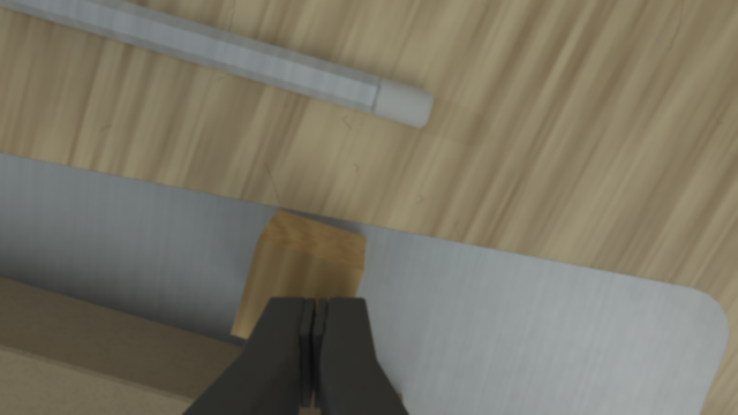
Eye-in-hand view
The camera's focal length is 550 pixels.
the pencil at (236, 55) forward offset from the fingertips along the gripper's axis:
2.5 centimetres.
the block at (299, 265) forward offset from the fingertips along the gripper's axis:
0.6 centimetres.
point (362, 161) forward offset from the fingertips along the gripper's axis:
3.2 centimetres.
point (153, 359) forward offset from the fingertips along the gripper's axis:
1.4 centimetres.
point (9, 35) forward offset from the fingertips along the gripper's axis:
3.5 centimetres.
